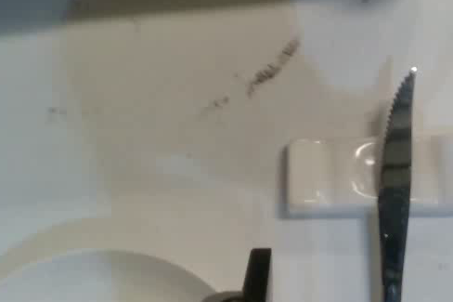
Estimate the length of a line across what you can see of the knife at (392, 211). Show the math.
Physical span ~ 1.6 cm
Edges: (377, 211), (409, 212)
Span in pixels = sqrt((409 - 377)**2 + (212 - 211)**2) = 32 px
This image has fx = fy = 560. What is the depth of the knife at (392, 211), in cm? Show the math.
Distance = focal length * physical span / span in pixels = 560 * 1.6 / 32 = 28.0 cm
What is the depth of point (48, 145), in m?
0.311
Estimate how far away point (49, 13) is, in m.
0.327
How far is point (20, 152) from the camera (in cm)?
31.0
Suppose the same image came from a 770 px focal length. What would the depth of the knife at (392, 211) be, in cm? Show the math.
Distance = focal length * physical span / span in pixels = 770 * 1.6 / 32 = 38.5 cm
